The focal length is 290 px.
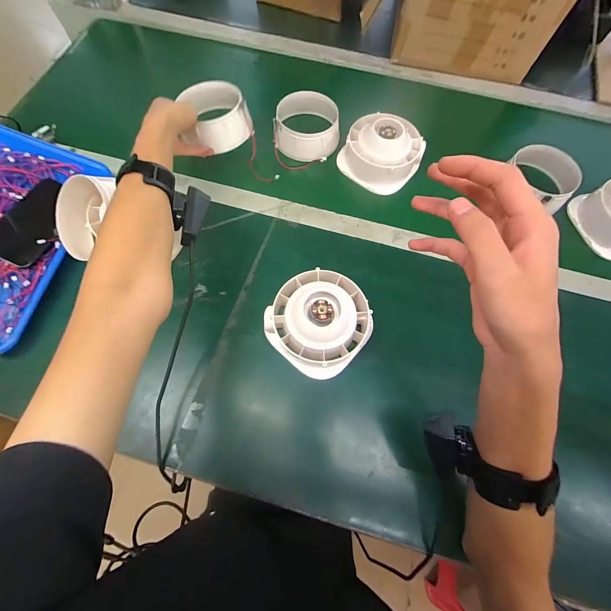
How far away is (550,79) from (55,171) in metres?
1.118

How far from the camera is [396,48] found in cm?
61.2

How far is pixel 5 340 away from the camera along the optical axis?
0.391 meters

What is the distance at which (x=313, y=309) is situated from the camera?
1.201ft

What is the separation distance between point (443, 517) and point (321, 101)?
2.140ft

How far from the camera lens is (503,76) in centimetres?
60.8

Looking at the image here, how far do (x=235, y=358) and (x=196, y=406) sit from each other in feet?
0.283

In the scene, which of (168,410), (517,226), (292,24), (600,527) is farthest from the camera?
(292,24)

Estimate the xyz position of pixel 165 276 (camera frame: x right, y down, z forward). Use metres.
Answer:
(-0.137, -0.028, 0.281)

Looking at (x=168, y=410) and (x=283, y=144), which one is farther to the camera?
(x=283, y=144)

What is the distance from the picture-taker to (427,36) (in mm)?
581

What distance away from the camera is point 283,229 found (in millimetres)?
478

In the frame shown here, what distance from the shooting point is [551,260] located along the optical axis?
0.607 ft

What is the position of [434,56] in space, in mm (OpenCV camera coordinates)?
(274, -529, 610)

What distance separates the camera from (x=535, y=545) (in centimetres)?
25.1

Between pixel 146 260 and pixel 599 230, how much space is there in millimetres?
691

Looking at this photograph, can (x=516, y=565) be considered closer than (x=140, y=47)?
Yes

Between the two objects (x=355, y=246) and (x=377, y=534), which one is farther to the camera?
(x=355, y=246)

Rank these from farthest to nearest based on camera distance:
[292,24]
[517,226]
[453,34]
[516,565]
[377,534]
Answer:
[292,24] → [453,34] → [377,534] → [516,565] → [517,226]

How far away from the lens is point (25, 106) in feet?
1.934

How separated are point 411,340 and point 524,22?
63.2cm

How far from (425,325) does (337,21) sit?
0.755 meters

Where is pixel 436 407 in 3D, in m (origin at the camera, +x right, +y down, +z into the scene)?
(0.183, 0.143, 0.402)
